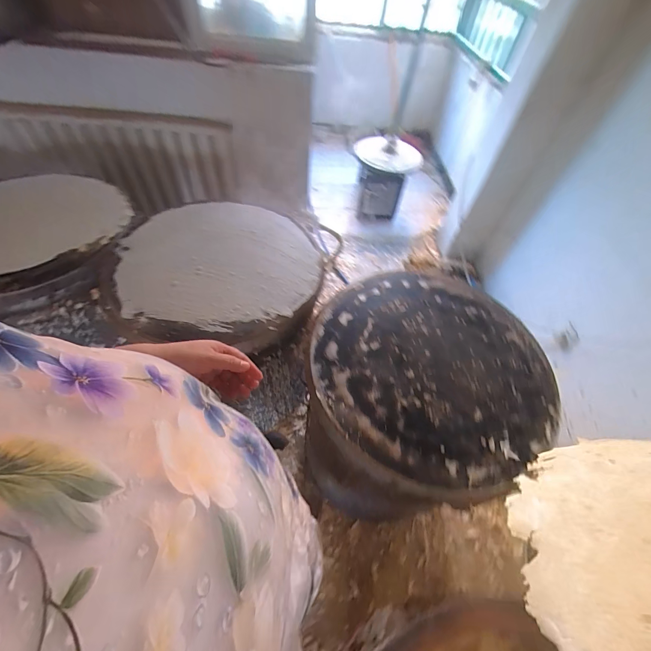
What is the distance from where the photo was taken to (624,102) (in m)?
0.98

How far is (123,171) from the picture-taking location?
5.728 ft

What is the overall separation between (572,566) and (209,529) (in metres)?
0.45

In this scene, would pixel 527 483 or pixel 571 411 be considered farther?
pixel 571 411

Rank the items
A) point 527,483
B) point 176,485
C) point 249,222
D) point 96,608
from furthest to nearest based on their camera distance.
point 249,222, point 527,483, point 176,485, point 96,608

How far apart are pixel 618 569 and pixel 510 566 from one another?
0.99m

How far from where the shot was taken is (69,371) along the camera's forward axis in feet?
0.73

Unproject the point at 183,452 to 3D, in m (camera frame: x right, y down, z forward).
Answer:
(-0.112, 0.100, 0.246)

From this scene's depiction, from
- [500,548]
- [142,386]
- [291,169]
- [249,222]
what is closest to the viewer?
[142,386]

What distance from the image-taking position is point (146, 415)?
0.795 feet

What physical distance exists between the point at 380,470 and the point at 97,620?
1.765 ft

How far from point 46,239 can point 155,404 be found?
0.95m

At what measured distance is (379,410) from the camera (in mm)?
660

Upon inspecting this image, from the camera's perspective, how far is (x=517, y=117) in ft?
4.08

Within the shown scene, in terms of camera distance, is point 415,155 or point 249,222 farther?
point 415,155

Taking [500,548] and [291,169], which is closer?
[500,548]

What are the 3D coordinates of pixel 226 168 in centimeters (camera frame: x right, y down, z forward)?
(-53.6, -85.0, 169.6)

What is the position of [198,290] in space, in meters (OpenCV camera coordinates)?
(-0.329, -0.091, 0.811)

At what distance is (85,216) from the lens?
0.95 m

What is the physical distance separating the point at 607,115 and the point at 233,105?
1312mm

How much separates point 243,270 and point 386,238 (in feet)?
4.32

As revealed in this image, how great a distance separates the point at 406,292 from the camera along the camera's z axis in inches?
33.80

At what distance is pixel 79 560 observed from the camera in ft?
0.48
